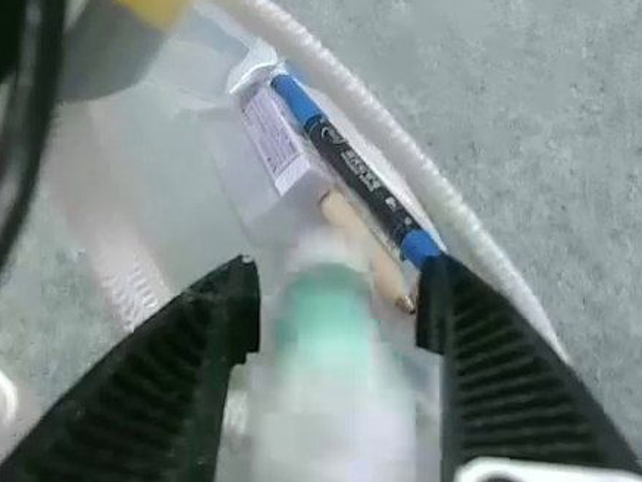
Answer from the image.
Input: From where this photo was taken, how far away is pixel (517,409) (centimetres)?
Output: 9.6 centimeters
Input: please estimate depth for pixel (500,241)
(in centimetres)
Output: 31.0 centimeters
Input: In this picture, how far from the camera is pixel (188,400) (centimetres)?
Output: 9.9 centimeters
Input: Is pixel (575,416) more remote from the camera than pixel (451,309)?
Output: no
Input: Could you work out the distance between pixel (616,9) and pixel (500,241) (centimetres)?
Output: 16.8 centimeters
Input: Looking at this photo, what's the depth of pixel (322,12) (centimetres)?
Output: 35.1 centimeters
